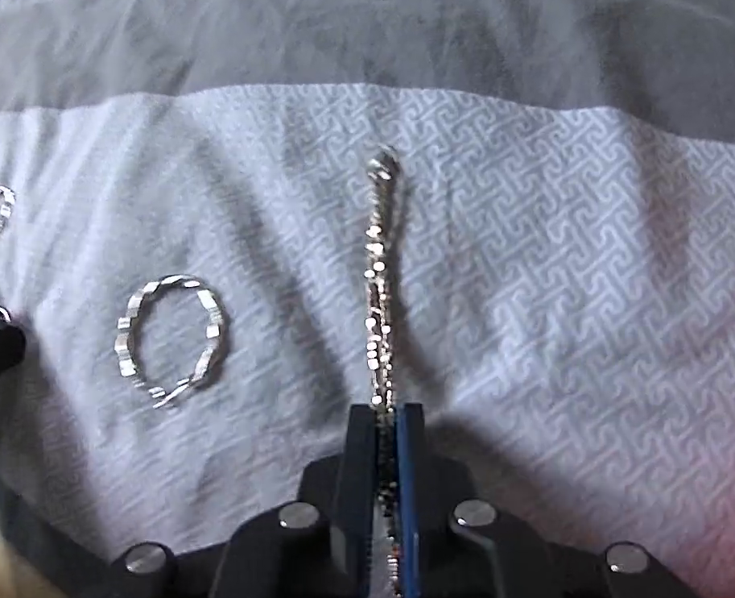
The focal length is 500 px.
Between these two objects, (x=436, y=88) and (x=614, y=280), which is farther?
(x=436, y=88)

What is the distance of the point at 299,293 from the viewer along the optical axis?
0.456 feet

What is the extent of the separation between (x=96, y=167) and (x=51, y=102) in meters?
0.112

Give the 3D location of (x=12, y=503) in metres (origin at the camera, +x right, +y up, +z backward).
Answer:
(-0.141, -0.081, -0.146)

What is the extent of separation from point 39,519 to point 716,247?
238 mm

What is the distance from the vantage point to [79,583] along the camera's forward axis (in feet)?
0.415

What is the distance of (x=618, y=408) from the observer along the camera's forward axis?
10.5cm

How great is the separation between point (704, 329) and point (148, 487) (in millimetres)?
161

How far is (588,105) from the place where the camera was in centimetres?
13.3

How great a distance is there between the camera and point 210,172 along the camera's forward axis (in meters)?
0.167

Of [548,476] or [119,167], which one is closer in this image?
[548,476]

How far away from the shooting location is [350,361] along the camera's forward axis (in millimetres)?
128

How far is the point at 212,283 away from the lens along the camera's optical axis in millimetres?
149

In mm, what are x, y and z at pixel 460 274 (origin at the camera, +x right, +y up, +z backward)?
(24, 6, -128)

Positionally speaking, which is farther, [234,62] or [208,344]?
[234,62]

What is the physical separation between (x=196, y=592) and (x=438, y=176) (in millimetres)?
121

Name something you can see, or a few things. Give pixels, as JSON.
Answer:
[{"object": "long silver chain", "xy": [379, 262]}]

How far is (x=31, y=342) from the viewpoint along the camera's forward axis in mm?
168
